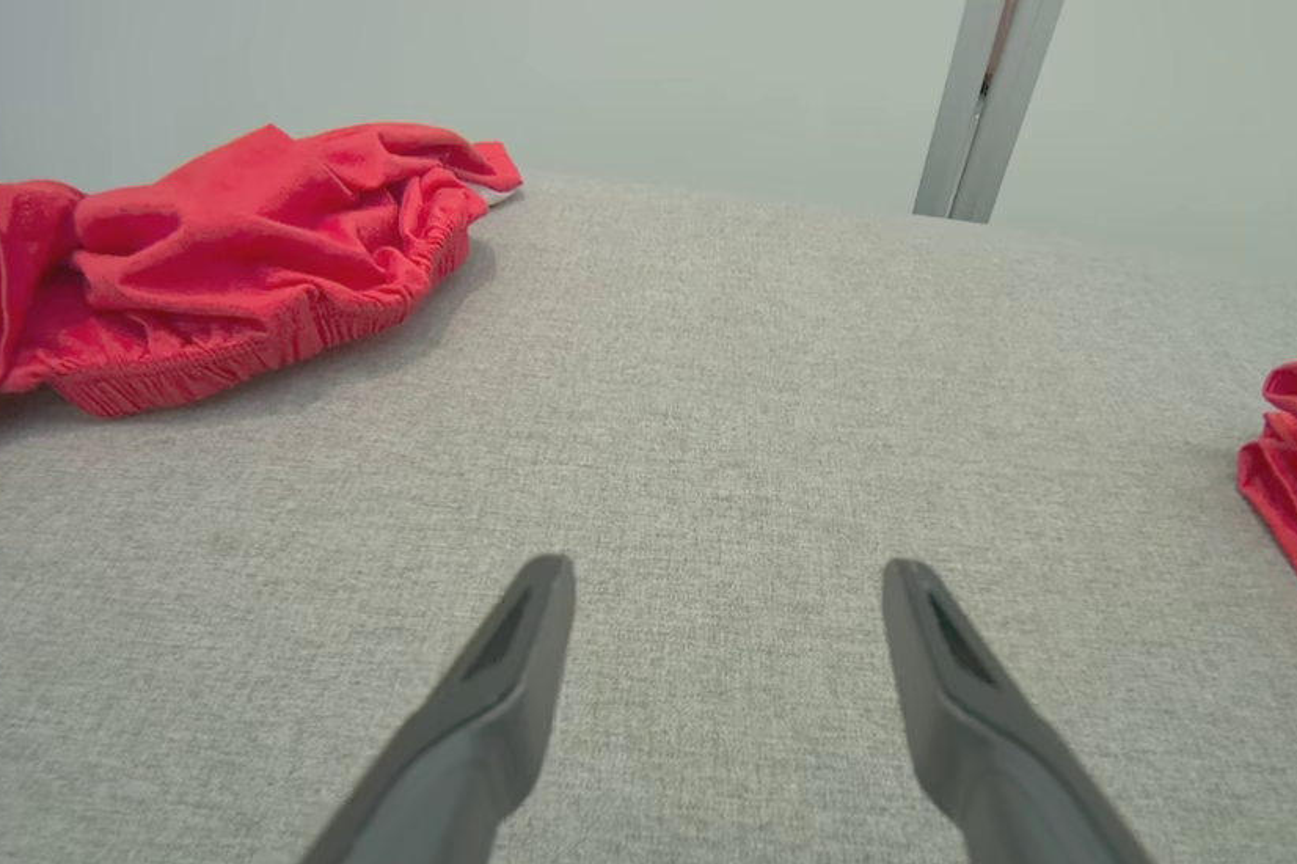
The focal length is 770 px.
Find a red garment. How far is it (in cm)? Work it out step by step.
Location: (129, 296)
Edge pixels: (49, 183), (124, 413)
Size in the image = sqrt((124 - 49)^2 + (413 - 183)^2) = 242 px
True size: about 7.0 cm
Distance from the camera = focal length * true size / size in the image = 770 * 7.0 / 242 = 22.3 cm
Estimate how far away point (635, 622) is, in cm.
19.5
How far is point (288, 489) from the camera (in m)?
0.216
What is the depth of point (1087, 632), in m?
0.205
